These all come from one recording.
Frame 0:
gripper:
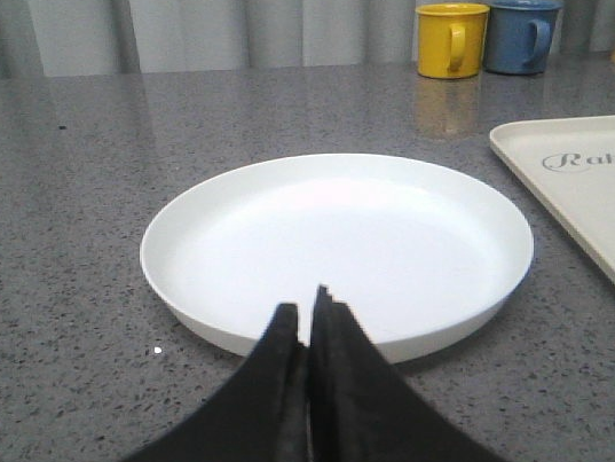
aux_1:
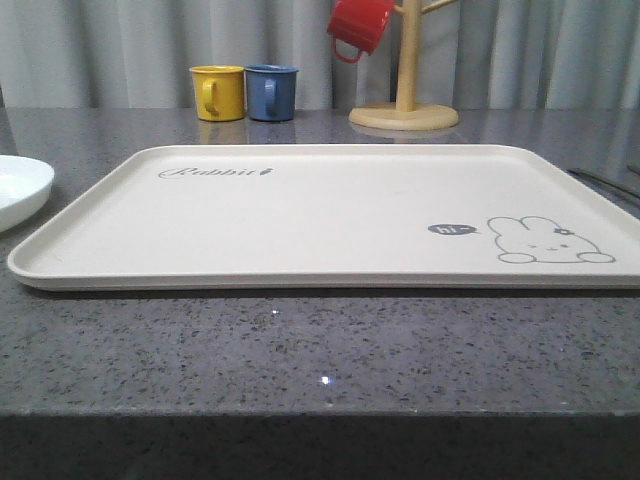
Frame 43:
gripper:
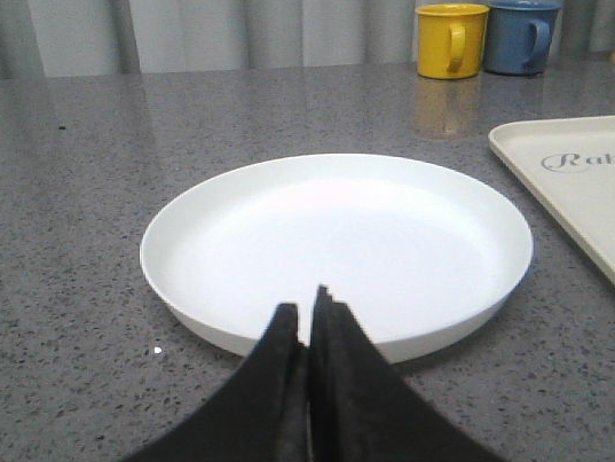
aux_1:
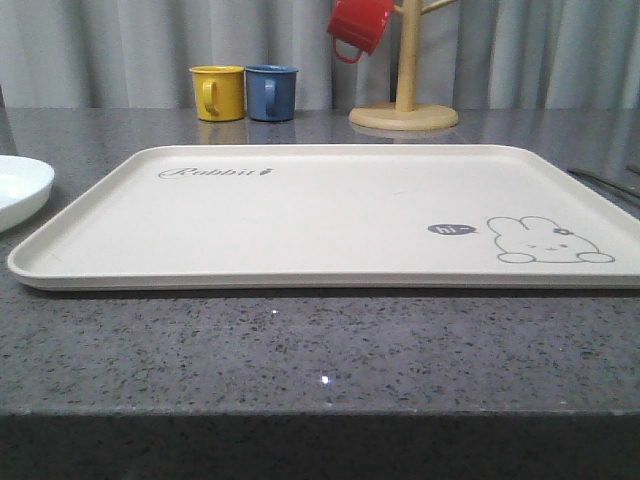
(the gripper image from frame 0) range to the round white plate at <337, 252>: 0.286 m.
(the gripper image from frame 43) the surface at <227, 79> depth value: 0.647 m.
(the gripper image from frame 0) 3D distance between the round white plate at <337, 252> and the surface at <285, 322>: 0.176 m.
